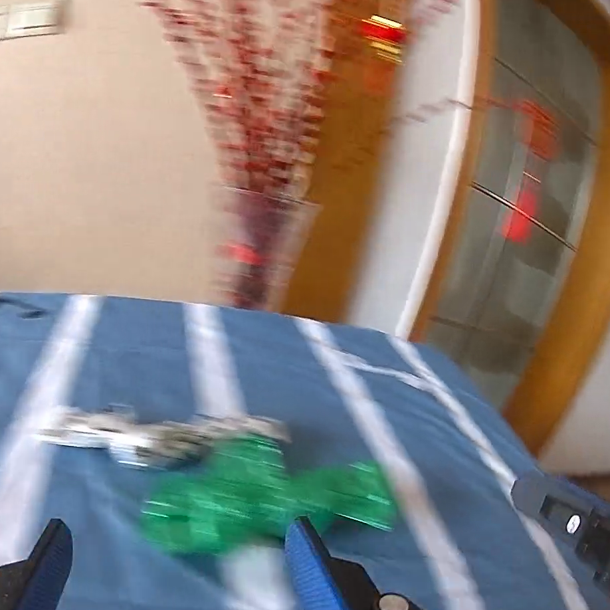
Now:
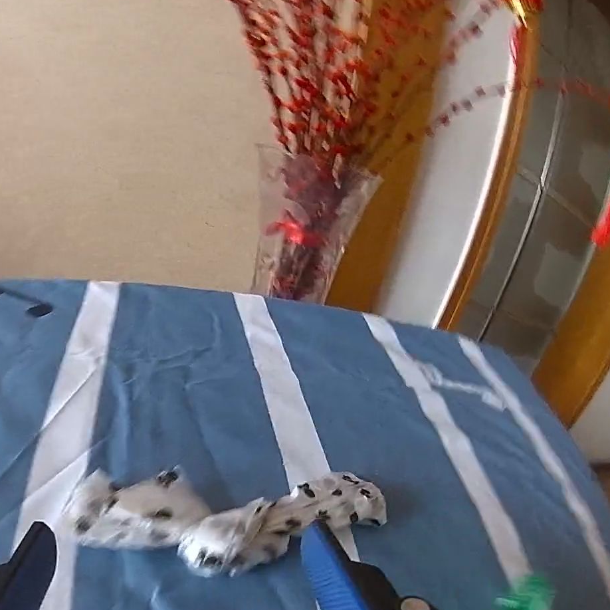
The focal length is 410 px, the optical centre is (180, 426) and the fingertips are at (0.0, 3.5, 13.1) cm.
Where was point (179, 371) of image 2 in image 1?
[139, 356]
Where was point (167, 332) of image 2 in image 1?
[130, 329]
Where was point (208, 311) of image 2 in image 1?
[166, 316]
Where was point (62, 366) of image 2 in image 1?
[50, 351]
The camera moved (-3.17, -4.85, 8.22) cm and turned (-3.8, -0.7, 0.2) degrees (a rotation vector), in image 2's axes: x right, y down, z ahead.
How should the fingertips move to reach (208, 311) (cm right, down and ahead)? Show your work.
In image 1: (166, 316)
Lens distortion: small
Without the rotation = (166, 316) rotated by (3.8, 0.7, -0.2) degrees = (170, 286)
Disparity in x = 170 - 208 = -38 px
Pixels from centre = 170 - 180 = -10 px
Depth = (focal length × move right - pixels from centre × move ahead) / disparity = (410 × (-3.17) - (-10) × 8.22) / (-38) = (-1299.7 - (-82.2)) / (-38) = -1217.5 / (-38) = 32.0 cm
Right of the camera ≈ 2.3 cm
Down from the camera ≈ -9.3 cm
From the fingertips = (right, down, depth) - fingertips = (2.3, -9.3, 32.0) - (0.0, 3.5, 13.1) = (2.3, -12.8, 18.9) cm
Would the fingertips close on that exact spot? no
